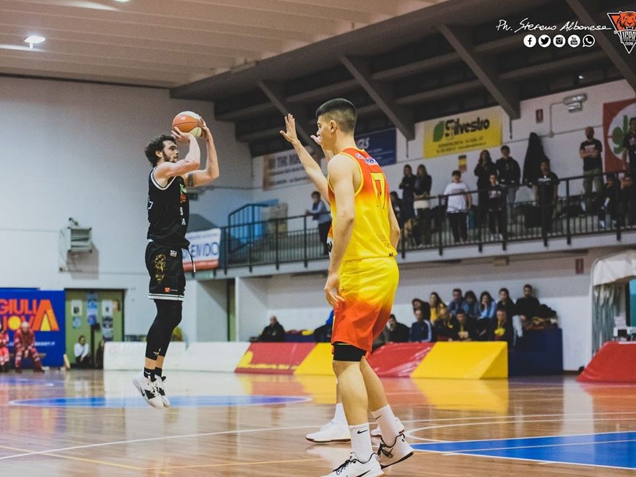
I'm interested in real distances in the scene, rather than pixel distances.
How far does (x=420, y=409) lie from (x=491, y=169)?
1375cm

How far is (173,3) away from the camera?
22710 millimetres

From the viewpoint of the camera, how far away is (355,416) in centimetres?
530

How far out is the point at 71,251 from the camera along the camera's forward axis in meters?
30.5

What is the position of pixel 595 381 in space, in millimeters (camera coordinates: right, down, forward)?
(4815, 2471, 17971)

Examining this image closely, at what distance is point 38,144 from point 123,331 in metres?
6.21

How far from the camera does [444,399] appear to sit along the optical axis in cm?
1255

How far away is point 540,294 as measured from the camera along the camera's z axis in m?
23.3

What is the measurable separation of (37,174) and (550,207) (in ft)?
52.3

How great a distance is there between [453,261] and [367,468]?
65.7 feet

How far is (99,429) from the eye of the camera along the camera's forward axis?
26.6ft

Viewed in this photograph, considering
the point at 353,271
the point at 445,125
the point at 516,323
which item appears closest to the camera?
the point at 353,271

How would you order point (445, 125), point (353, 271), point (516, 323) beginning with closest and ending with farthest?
point (353, 271) → point (516, 323) → point (445, 125)

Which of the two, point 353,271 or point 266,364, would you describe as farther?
point 266,364

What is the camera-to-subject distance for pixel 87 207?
102 feet

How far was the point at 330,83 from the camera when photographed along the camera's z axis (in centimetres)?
2829

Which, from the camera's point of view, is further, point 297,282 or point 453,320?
point 297,282

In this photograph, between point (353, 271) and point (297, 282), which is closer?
point (353, 271)

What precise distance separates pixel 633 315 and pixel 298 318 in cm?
1124

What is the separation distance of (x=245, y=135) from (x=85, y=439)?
26.4 meters

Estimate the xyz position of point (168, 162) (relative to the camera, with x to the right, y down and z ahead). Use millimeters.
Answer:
(-1247, -629, 8578)

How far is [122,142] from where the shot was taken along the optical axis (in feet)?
104

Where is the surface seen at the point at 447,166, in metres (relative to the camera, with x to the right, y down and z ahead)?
(3.30, -1.83, 26.39)
